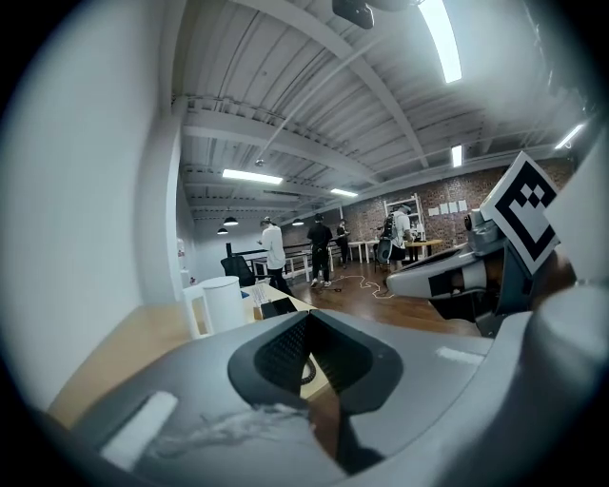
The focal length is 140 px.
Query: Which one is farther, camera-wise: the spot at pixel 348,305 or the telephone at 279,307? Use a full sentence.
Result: Of the two, the spot at pixel 348,305 and the telephone at 279,307, the farther is the spot at pixel 348,305.
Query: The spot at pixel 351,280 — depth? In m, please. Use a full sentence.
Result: In this image, the depth of the spot at pixel 351,280 is roughly 3.229 m.
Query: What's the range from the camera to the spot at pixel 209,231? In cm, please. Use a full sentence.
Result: The spot at pixel 209,231 has a depth from the camera of 450.0 cm.
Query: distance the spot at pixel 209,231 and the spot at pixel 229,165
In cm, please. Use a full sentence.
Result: The Euclidean distance from the spot at pixel 209,231 to the spot at pixel 229,165 measures 280.7 cm.
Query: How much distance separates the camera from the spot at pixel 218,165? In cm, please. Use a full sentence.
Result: The depth of the spot at pixel 218,165 is 268.3 cm.
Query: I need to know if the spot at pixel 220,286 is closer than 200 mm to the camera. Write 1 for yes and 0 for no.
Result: 0
